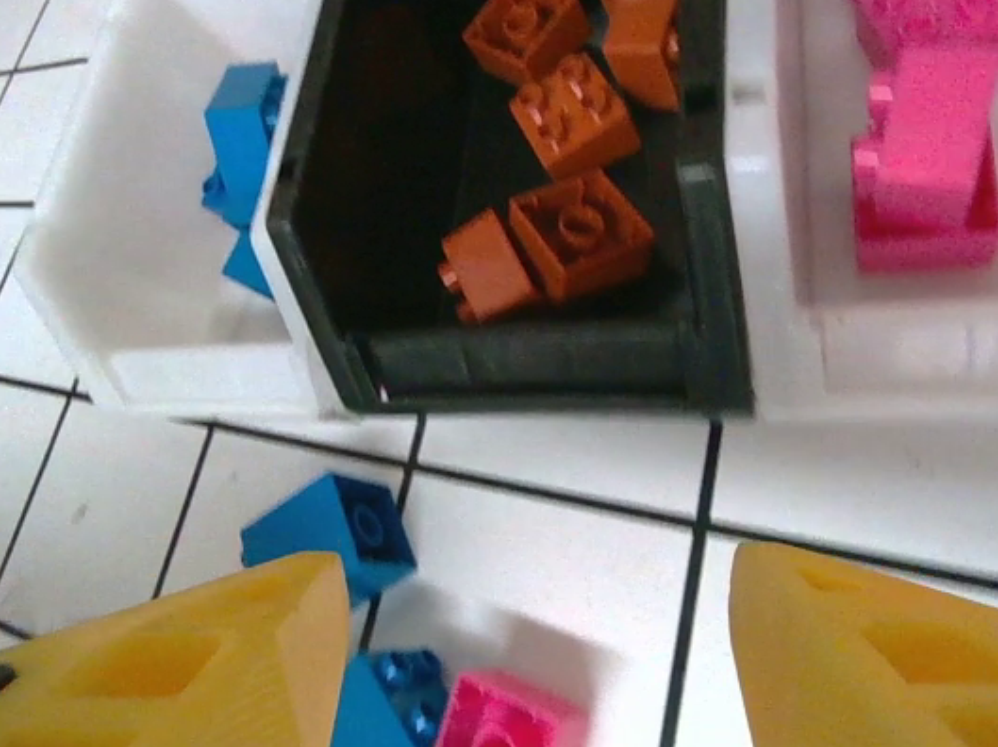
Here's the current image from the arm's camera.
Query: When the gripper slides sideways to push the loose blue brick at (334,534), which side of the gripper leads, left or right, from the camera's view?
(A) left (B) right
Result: A
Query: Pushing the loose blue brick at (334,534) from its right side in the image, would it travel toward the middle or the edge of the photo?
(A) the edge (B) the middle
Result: A
